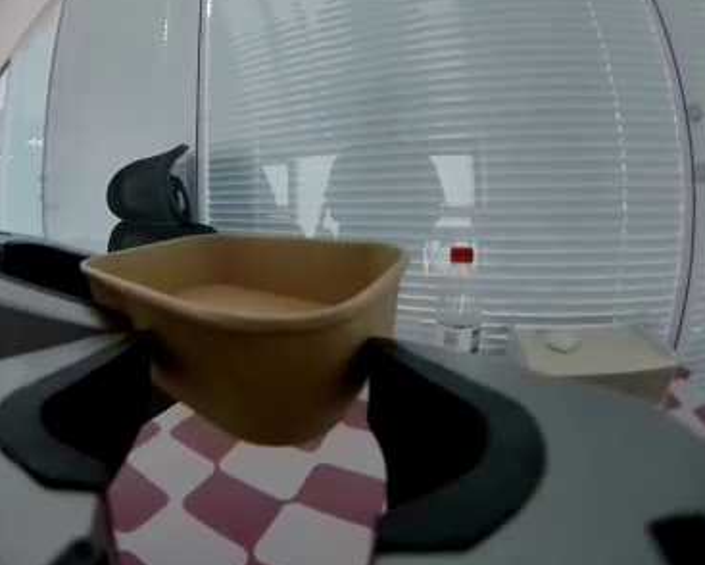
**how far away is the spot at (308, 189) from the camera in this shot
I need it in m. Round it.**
0.58 m

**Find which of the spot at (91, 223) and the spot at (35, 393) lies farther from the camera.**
the spot at (91, 223)

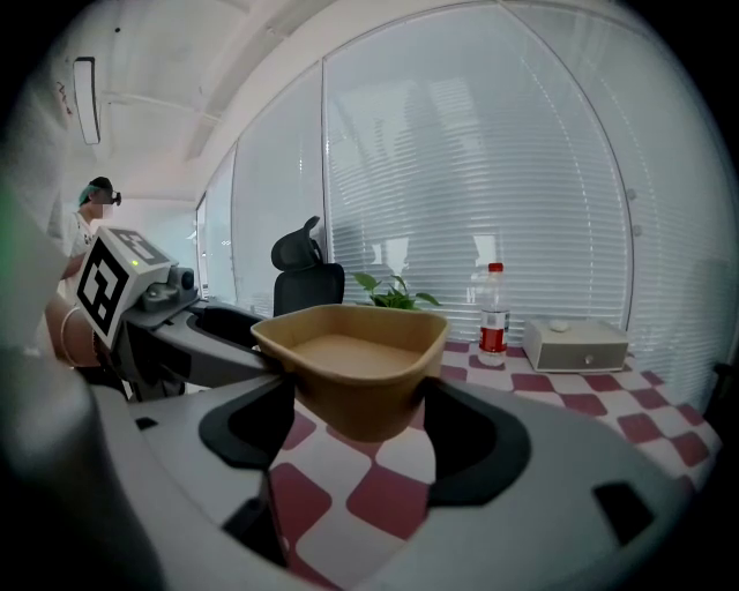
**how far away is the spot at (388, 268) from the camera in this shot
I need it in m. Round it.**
0.60 m

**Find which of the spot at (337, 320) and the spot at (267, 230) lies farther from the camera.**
the spot at (267, 230)

